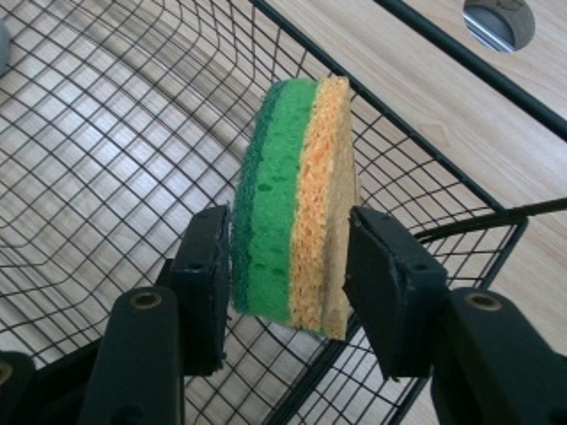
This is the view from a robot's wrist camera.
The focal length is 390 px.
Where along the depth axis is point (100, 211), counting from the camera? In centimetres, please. Close to 18.8 centimetres.
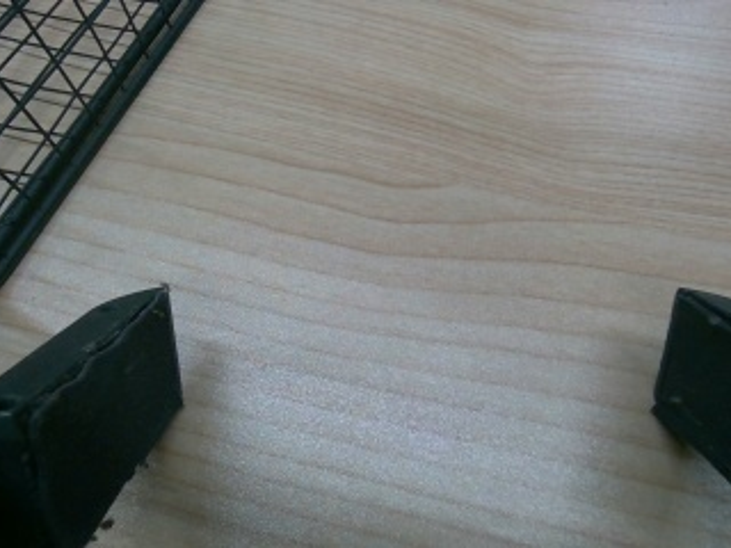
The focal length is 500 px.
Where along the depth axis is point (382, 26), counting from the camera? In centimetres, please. Close to 14.3 centimetres.
